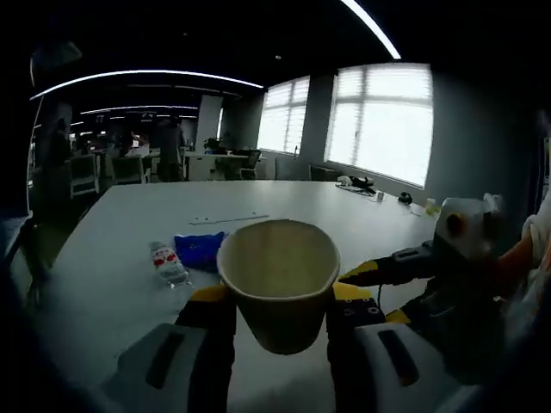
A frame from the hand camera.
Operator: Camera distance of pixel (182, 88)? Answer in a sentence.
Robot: From where the picture was taken, pixel (182, 88) is about 397.2 cm away.
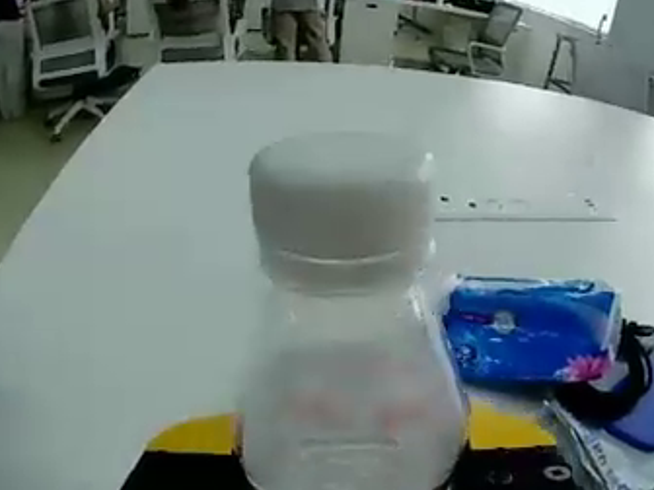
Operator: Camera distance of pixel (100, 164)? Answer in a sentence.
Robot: From where the picture was taken, pixel (100, 164) is about 47.2 cm away.
